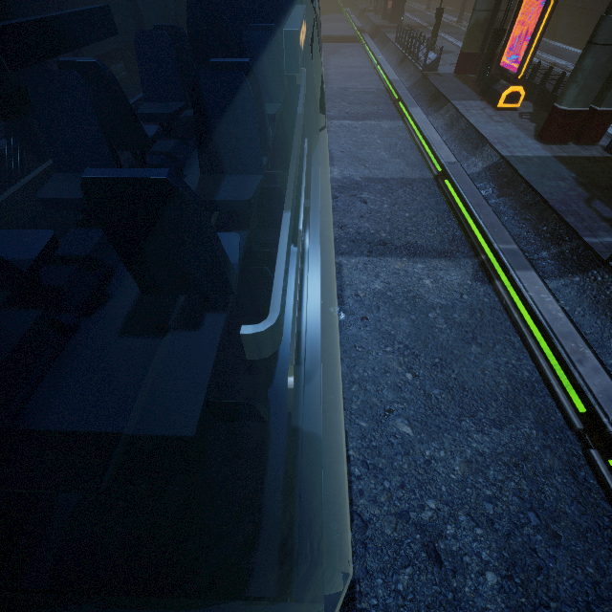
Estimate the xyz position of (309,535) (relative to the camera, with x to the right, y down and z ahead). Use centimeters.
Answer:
(2, 157, 208)

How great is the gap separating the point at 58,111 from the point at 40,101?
12cm

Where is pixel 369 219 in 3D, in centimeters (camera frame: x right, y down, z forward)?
(216, -295, 1041)

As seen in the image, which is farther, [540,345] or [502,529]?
[540,345]

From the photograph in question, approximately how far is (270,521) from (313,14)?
1567cm

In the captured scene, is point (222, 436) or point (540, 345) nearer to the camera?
point (222, 436)

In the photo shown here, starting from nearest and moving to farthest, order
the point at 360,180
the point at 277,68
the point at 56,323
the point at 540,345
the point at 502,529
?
1. the point at 56,323
2. the point at 277,68
3. the point at 502,529
4. the point at 540,345
5. the point at 360,180

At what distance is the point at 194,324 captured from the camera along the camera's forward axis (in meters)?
1.88

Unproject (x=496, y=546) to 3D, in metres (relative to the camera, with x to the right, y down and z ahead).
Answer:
(2.84, 3.59, 4.56)

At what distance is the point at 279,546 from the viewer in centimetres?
264

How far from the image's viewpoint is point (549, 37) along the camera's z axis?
28594 millimetres

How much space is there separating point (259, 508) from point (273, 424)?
30.6 inches

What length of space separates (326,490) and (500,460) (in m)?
3.10

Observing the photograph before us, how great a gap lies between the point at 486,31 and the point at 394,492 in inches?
956

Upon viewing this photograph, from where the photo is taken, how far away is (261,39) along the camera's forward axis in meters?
3.48

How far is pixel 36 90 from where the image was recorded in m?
2.23

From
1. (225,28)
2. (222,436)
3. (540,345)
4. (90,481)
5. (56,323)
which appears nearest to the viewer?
(90,481)

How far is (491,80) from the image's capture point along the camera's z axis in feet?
50.1

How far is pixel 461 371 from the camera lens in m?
6.52

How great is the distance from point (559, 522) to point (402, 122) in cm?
1801

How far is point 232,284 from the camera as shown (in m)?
1.63

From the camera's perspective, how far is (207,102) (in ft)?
7.38

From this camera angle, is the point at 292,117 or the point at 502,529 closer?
the point at 502,529
